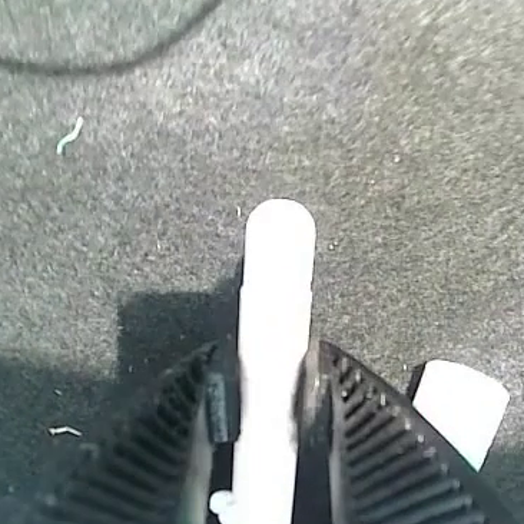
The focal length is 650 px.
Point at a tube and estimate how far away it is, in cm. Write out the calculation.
Location: (463, 405)
Endpoints: (416, 392), (499, 430)
Size in the image = sqrt((499 - 416)^2 + (430 - 392)^2) = 91 px
Physical size: about 2.4 cm
Depth = focal length * physical size / size in the image = 650 * 2.4 / 91 = 17.1 cm
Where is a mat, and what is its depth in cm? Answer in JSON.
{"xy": [510, 126], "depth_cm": 15.6}
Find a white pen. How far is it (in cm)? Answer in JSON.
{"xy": [277, 262], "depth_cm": 12.8}
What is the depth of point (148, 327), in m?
0.162
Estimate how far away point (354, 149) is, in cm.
15.6
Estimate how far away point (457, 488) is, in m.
0.092
